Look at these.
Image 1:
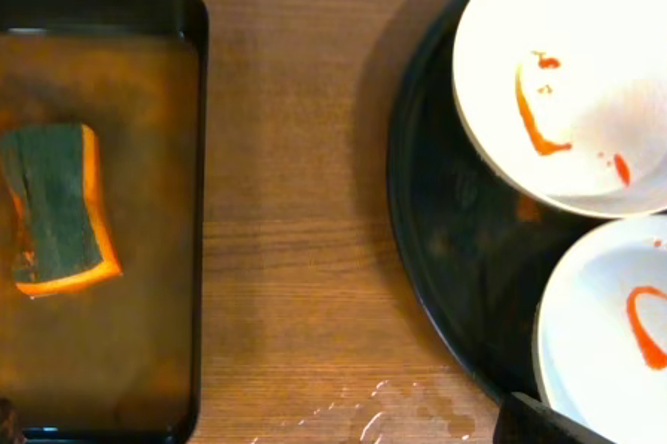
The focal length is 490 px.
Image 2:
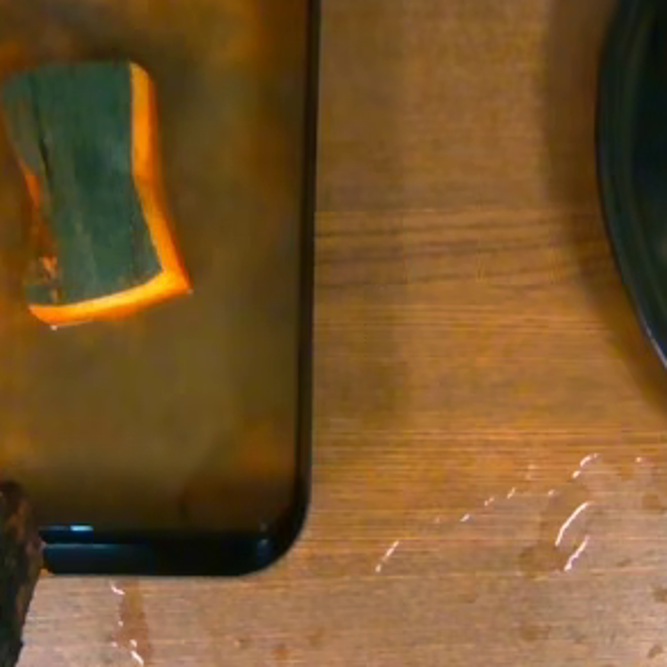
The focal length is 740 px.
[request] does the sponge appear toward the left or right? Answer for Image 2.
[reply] left
